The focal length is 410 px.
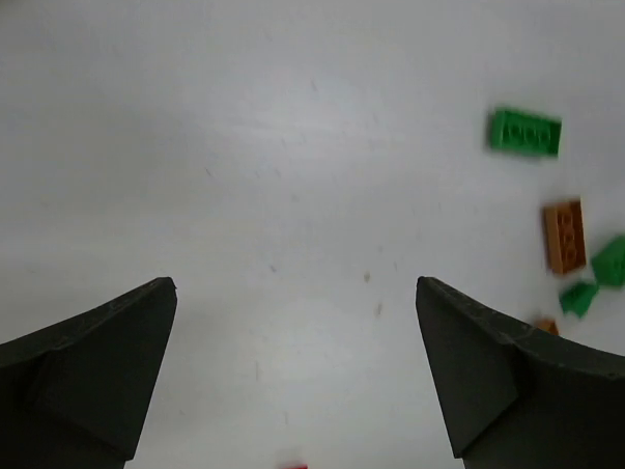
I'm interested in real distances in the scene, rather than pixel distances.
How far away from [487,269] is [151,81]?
0.282 m

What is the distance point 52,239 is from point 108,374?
0.499 ft

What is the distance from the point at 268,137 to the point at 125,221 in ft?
0.328

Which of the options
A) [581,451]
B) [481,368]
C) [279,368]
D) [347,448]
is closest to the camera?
[581,451]

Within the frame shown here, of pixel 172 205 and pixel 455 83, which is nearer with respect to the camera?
pixel 172 205

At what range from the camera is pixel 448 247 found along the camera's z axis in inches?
12.46

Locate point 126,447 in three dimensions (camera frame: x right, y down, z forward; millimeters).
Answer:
(-52, 60, 111)

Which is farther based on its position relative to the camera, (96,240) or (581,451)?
(96,240)

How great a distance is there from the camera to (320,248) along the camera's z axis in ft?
0.910

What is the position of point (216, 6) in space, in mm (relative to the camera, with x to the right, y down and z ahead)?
(-57, -135, 240)

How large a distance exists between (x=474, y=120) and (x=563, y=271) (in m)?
0.156

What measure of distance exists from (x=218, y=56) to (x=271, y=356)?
193 millimetres

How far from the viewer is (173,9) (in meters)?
0.232

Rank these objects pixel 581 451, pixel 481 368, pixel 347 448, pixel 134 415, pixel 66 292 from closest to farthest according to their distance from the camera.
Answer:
pixel 581 451, pixel 481 368, pixel 134 415, pixel 66 292, pixel 347 448

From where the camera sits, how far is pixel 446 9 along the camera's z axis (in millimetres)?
298

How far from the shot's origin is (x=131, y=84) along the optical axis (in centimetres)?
22.7

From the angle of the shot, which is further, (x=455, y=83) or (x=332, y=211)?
(x=455, y=83)

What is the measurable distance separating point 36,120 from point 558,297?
1.366 feet

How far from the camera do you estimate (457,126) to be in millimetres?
310

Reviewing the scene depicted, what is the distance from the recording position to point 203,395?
257 millimetres

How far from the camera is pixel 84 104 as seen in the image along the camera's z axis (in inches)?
8.65

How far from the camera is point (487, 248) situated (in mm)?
331

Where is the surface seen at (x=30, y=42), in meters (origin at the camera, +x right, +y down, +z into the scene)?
(-0.146, -0.100, 0.209)
